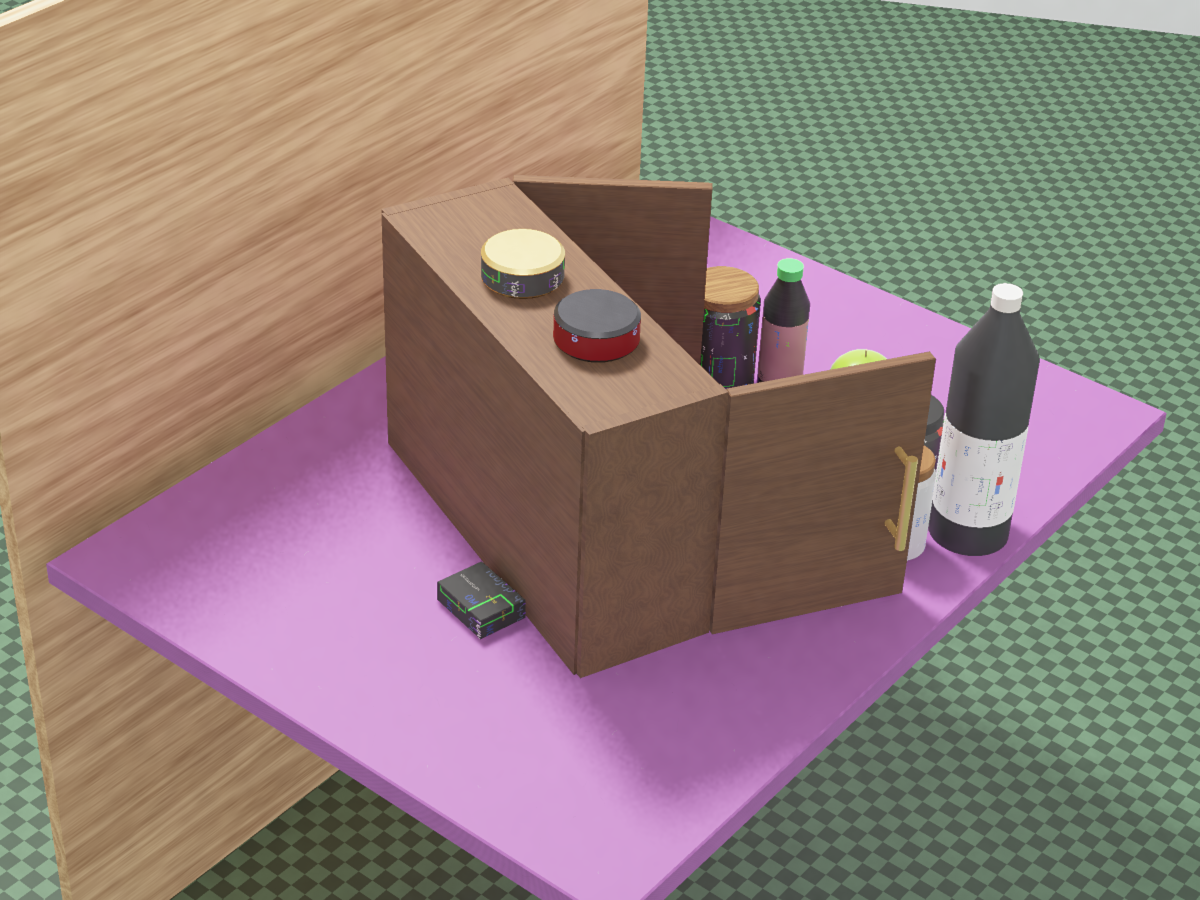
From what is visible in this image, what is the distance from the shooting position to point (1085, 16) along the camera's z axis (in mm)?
5004

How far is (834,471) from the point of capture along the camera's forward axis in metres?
2.272

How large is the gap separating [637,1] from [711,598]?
93.9 centimetres

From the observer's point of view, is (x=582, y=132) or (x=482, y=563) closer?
(x=482, y=563)

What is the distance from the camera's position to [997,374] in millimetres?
2328

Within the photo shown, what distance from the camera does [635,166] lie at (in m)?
3.074

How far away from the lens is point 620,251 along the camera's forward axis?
8.302 feet

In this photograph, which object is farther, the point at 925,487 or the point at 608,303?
the point at 925,487

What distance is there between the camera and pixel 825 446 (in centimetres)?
224.8

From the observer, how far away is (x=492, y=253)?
7.522 ft

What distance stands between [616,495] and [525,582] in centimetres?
21.3

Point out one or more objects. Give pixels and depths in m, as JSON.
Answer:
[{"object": "box", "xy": [481, 600], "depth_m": 2.343}, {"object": "can", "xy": [596, 325], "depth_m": 2.194}]

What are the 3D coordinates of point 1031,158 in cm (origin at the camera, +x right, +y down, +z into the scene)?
(85.4, -57.7, 451.8)

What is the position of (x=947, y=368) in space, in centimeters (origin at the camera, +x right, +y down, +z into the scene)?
(42.0, -9.8, 275.5)

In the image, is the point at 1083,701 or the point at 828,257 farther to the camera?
the point at 828,257

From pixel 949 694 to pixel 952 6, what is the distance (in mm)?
2252

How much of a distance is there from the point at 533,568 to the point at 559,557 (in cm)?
7.5

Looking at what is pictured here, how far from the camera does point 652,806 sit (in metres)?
2.151
